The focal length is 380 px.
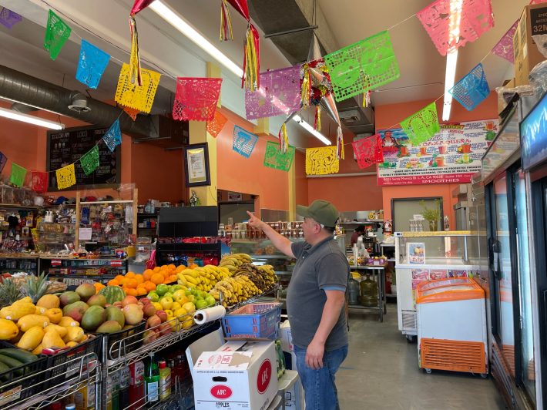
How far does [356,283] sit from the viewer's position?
7633 mm

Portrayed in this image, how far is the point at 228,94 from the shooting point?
829 centimetres

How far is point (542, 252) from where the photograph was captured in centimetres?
205

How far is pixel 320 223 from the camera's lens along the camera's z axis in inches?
100.0

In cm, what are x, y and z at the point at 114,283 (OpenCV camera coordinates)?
(-136, 68, 322)

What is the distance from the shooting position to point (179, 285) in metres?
2.98

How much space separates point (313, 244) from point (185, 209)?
2981 millimetres

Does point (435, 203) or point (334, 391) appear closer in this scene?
point (334, 391)

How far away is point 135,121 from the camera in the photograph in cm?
873

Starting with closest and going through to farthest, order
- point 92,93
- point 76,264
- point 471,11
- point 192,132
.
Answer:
point 471,11, point 76,264, point 192,132, point 92,93

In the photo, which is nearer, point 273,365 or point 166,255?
point 273,365

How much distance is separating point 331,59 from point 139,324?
10.0 feet

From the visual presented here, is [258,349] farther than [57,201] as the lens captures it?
No

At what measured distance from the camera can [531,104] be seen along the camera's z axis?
7.10 feet

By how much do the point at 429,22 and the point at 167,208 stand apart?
12.8 feet

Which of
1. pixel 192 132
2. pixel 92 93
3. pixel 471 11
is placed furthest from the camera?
pixel 92 93

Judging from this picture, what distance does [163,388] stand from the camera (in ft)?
7.43

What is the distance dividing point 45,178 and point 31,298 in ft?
26.4

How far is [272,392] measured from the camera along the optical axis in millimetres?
2303

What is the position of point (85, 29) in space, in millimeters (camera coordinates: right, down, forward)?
(-2355, -2191, 4715)

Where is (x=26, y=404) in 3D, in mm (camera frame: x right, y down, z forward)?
(-900, 729, 1375)

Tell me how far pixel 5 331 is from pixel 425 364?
420cm

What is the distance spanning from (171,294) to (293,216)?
9407 mm
